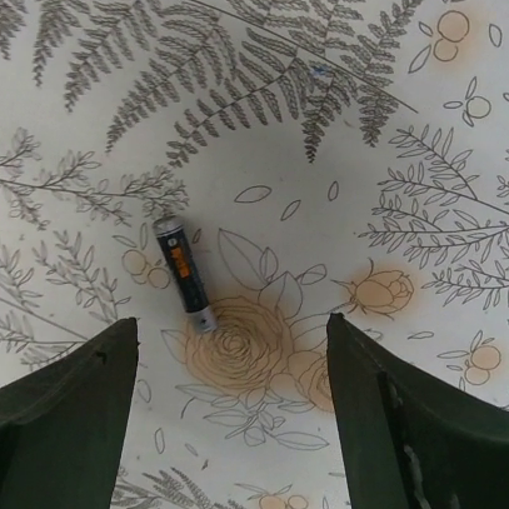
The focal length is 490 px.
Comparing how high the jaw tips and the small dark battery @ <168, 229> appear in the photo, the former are lower.
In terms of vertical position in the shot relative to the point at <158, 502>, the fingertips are further up.
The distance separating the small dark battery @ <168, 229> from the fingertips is 4 cm.
